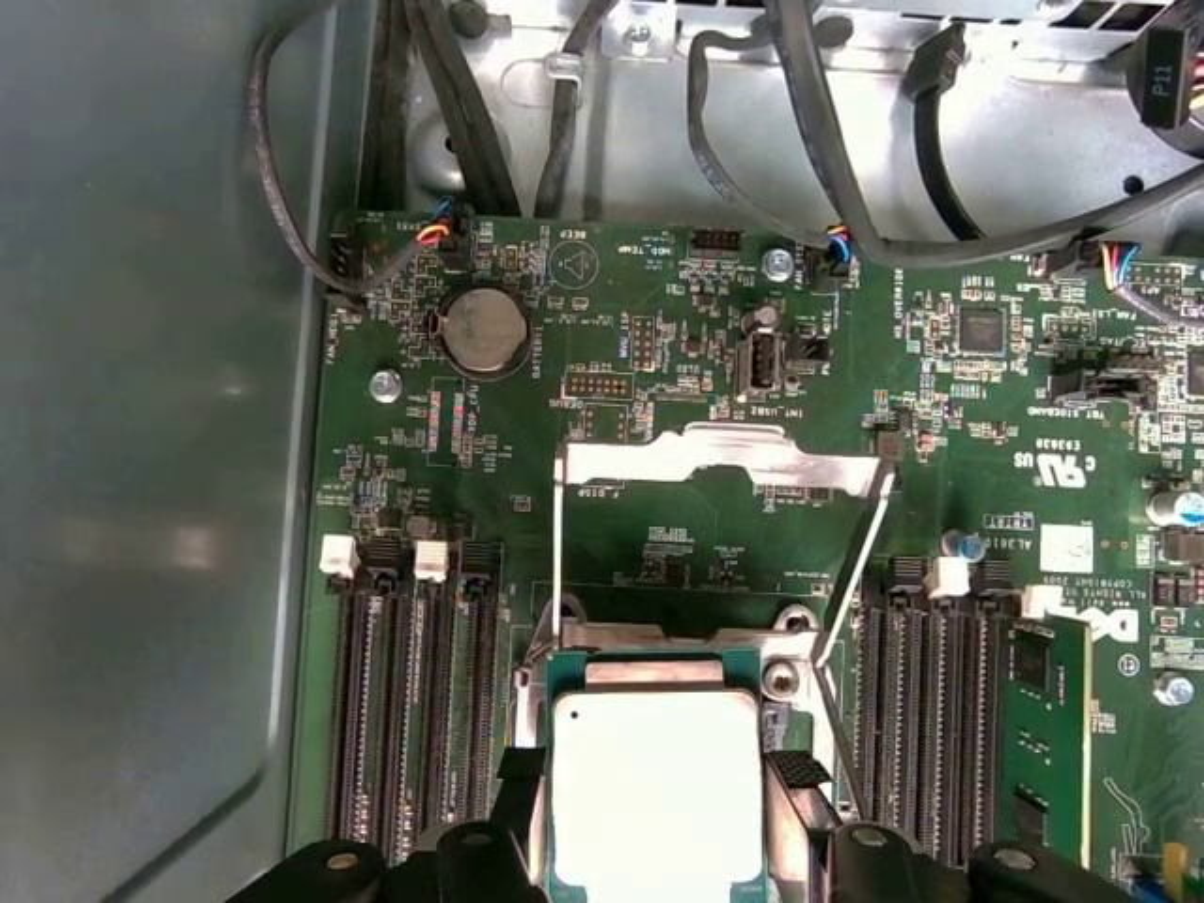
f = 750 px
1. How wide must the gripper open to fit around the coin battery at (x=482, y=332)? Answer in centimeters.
2.2 centimeters
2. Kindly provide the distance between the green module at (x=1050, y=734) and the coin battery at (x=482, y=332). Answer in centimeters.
15.3 centimeters
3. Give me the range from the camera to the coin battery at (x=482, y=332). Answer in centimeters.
17.6 centimeters
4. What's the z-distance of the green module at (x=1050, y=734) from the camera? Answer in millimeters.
155 millimeters
